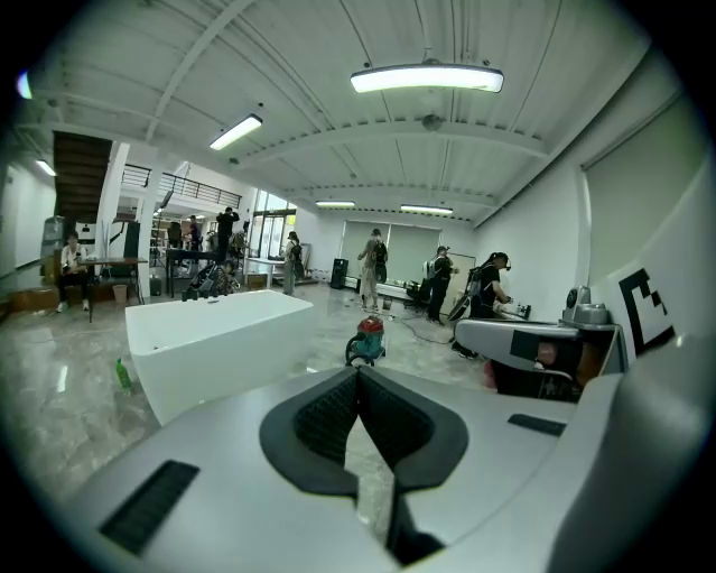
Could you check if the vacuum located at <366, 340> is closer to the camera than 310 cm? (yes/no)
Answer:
Yes.
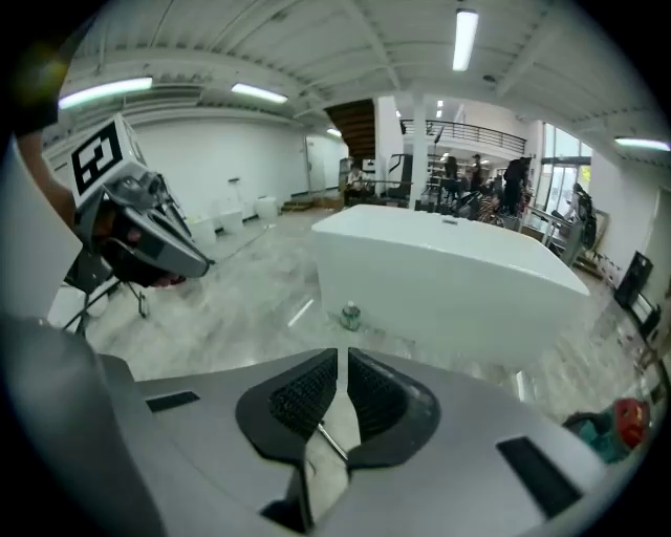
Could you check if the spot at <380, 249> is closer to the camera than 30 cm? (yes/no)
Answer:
No.
